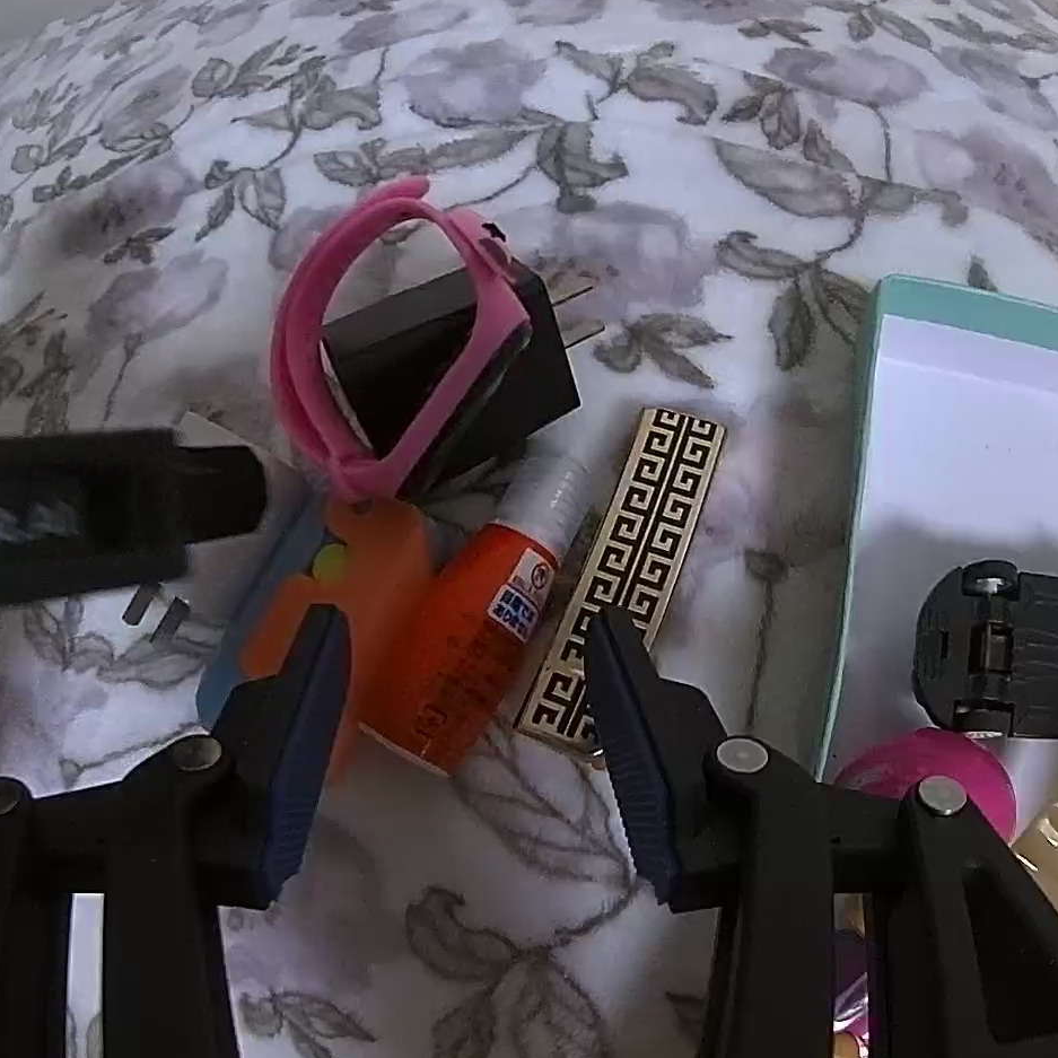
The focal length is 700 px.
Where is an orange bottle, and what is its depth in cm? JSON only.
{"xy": [444, 687], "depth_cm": 13.7}
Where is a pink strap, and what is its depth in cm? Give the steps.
Position in the image: (306, 405)
Edge pixels: (294, 445), (472, 212)
Apparent size = sqrt((472 - 294)^2 + (445 - 212)^2) = 293 px
True size ≈ 6.2 cm
Depth = focal length * true size / apparent size = 700 * 6.2 / 293 = 14.8 cm
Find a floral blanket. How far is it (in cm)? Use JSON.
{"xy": [739, 125], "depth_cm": 21.5}
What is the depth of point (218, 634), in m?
0.174
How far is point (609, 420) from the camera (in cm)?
17.7
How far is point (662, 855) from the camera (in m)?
0.065
